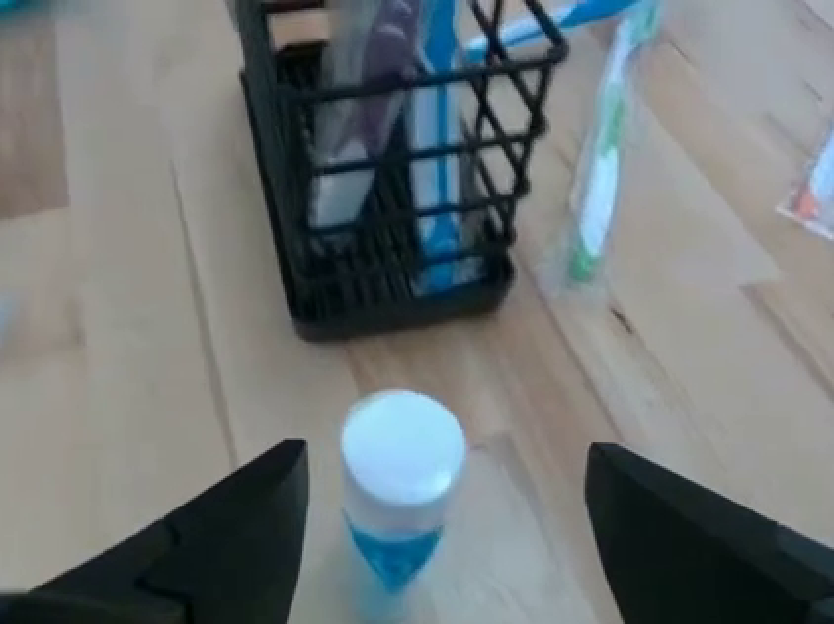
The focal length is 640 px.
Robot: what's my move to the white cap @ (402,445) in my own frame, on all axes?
left 0.8 cm, up 0.2 cm, forward 0.4 cm
